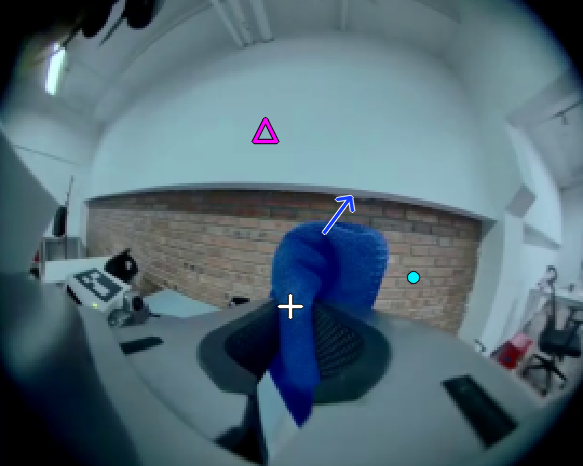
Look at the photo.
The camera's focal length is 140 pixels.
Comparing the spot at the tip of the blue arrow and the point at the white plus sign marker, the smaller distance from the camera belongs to the point at the white plus sign marker.
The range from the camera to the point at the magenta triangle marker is fifty-seven centimetres.
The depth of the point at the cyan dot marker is sixty centimetres.
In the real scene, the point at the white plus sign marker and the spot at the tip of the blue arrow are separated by sixty-six centimetres, point to point.
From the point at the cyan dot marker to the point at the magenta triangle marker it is one hundred six centimetres.
